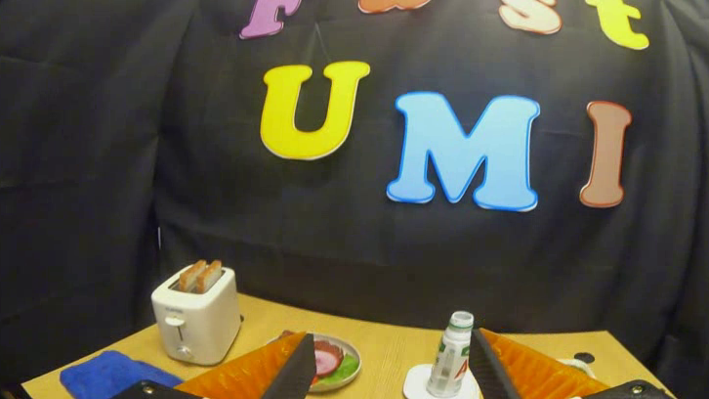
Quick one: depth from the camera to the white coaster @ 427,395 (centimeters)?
Approximately 44.7 centimeters
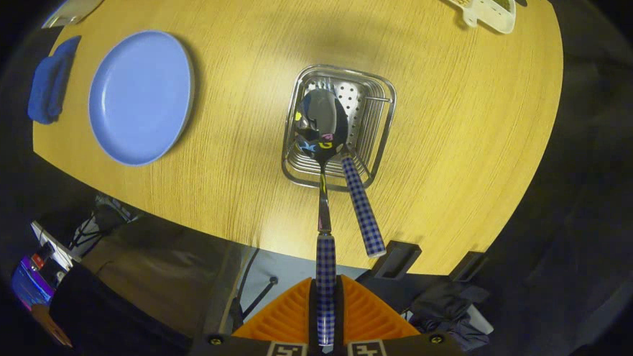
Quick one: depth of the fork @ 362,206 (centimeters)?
Approximately 17.2 centimeters
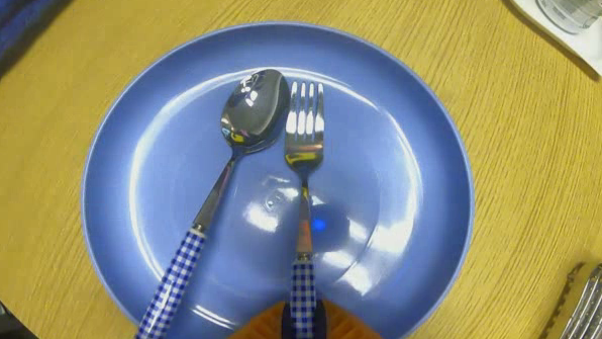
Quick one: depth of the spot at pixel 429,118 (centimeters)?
Approximately 16.9 centimeters
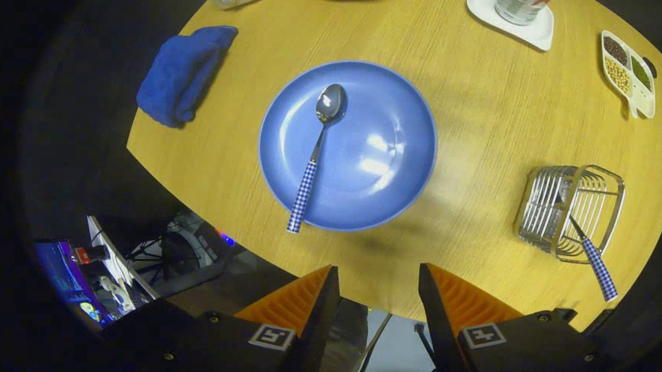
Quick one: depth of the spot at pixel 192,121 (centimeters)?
Approximately 37.2 centimeters
